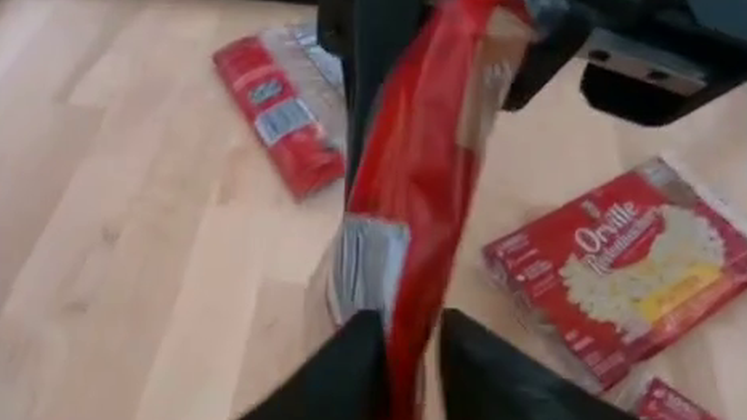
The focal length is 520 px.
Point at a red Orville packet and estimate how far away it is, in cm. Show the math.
Pixel: (640, 257)
Endpoints: (586, 194), (684, 333)
Span in pixels = √((684 − 586)² + (333 − 194)²) = 170 px
Actual span ≈ 10.1 cm
Distance = focal length × actual span ÷ span in pixels = 520 × 10.1 ÷ 170 = 30.9 cm
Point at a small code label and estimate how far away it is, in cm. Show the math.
Pixel: (287, 116)
Endpoints: (258, 134), (306, 107)
Span in pixels = √((306 − 258)² + (134 − 107)²) = 55 px
Actual span ≈ 3.8 cm
Distance = focal length × actual span ÷ span in pixels = 520 × 3.8 ÷ 55 = 35.9 cm
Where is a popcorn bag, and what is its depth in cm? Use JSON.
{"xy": [387, 262], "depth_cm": 9.9}
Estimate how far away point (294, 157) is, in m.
0.34
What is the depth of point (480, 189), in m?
0.35
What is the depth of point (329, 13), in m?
0.16
